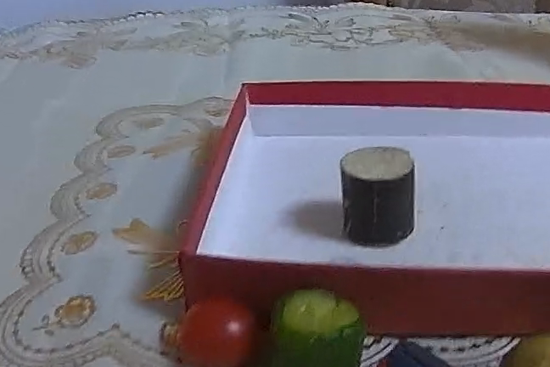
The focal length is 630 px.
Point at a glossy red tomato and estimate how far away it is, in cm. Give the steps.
Location: (217, 333)
Opposite edges: (178, 333), (257, 339)
Apparent span = √((257 - 178)² + (339 - 333)²) = 79 px
Actual span ≈ 2.8 cm
Distance = focal length × actual span / apparent span = 630 × 2.8 / 79 = 22.3 cm
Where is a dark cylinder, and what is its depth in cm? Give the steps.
Location: (376, 197)
Opposite edges: (375, 147), (381, 246)
Apparent span = √((381 - 375)² + (246 - 147)²) = 99 px
Actual span ≈ 4.5 cm
Distance = focal length × actual span / apparent span = 630 × 4.5 / 99 = 28.6 cm
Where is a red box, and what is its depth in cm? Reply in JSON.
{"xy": [485, 307], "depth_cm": 20.9}
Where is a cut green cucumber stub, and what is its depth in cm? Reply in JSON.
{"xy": [312, 350], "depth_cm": 19.1}
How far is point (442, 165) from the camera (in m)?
0.33
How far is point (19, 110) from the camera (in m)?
0.48
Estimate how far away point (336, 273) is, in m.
0.21
